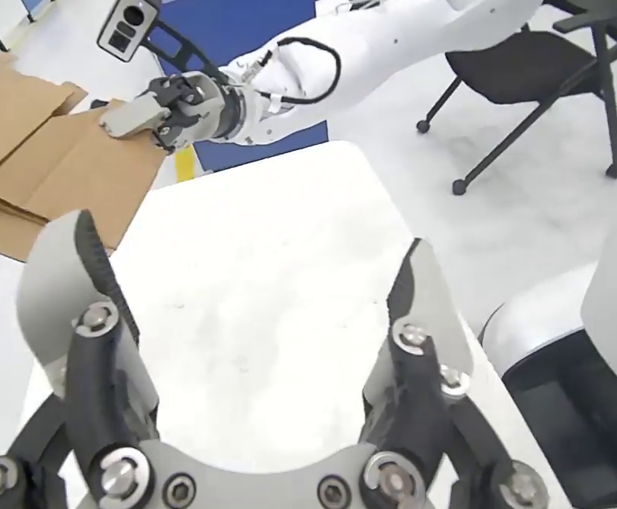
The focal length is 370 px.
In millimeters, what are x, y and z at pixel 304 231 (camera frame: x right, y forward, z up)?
(-7, 591, 37)

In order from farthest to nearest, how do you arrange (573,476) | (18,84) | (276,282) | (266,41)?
(266,41), (573,476), (276,282), (18,84)

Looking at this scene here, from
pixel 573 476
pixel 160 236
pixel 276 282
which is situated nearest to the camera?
pixel 276 282

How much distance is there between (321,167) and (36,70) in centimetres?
415.4

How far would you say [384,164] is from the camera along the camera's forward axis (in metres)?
1.674

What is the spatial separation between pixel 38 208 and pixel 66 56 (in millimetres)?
4429

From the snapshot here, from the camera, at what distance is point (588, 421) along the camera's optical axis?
815mm

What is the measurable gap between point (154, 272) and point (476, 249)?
45.07 inches

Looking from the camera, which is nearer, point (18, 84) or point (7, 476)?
point (7, 476)

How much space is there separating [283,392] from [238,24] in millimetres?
1320

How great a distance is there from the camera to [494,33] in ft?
1.341

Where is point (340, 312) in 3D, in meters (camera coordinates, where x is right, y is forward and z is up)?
(0.042, 0.497, -0.076)

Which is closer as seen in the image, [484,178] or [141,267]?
[141,267]

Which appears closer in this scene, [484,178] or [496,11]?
[496,11]

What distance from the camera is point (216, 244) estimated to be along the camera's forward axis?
1.944ft

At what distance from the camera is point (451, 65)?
139.8 centimetres

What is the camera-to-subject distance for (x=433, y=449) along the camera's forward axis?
7.3 cm

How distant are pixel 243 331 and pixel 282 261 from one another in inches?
4.92

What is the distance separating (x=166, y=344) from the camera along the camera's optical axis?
487mm

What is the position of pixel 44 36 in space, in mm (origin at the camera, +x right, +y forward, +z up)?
(-3311, 3954, 2762)

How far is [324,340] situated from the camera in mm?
474

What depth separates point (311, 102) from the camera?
373 millimetres

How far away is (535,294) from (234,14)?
1.268 m
